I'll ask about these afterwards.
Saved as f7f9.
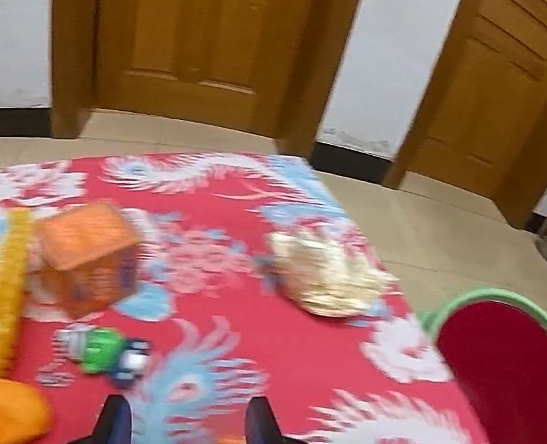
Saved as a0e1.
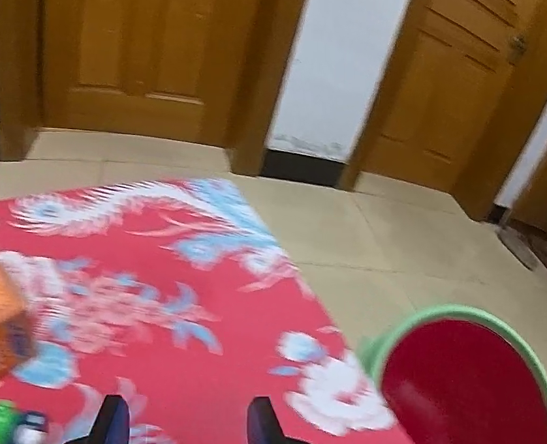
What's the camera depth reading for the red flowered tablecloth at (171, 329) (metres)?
0.23
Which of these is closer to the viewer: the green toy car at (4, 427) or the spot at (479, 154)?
green toy car at (4, 427)
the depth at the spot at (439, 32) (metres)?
1.54
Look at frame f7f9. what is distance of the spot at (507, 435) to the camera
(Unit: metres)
0.40
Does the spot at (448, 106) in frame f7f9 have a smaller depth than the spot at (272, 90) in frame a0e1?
No
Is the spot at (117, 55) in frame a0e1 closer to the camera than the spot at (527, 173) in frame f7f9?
Yes
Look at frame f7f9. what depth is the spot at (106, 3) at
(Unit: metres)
1.30
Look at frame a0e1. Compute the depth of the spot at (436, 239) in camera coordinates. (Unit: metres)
1.67
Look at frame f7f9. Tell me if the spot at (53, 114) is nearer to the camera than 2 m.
Yes
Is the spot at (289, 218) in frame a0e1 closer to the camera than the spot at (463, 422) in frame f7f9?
No
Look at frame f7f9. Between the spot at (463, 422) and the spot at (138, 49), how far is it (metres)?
1.61
